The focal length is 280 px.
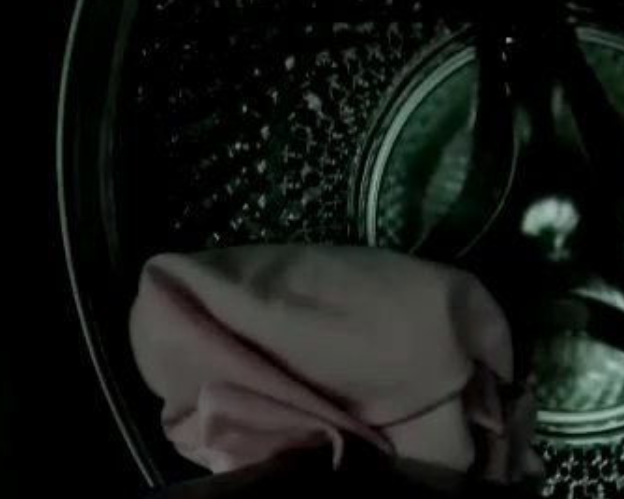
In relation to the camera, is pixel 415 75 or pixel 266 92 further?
pixel 415 75

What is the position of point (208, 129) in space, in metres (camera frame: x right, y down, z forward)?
(-0.088, -0.103, 0.238)

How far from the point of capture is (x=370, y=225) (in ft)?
1.429

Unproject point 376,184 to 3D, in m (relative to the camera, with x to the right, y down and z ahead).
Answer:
(0.095, -0.100, 0.426)

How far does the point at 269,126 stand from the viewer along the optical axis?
0.925 ft

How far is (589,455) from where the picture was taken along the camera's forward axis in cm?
17.5

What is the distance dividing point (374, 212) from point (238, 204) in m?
0.225

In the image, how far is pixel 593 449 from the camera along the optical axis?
17.8cm

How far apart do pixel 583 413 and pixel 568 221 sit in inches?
9.50

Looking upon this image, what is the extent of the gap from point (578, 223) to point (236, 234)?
0.374 meters

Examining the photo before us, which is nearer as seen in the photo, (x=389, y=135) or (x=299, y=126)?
(x=299, y=126)

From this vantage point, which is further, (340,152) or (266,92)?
(340,152)

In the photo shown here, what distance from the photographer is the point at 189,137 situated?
0.746ft

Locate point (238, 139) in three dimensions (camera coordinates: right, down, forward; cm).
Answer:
(-6.8, -10.3, 26.4)

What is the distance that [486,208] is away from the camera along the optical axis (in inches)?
11.41

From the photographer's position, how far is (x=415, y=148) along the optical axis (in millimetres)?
387

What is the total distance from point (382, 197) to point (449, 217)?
12.3cm

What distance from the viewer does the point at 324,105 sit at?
0.314m

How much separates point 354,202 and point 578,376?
1.262 feet

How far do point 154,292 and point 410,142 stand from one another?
1.260ft

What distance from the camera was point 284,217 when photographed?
13.07 inches
